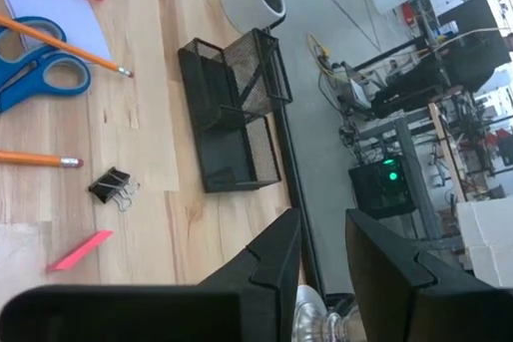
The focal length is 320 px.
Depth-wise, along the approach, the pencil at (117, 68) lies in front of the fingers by 10 in.
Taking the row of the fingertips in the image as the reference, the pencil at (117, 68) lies above it.
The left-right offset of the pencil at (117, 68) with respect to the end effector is 8 in to the left.
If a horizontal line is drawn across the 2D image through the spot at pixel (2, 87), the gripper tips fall below it.
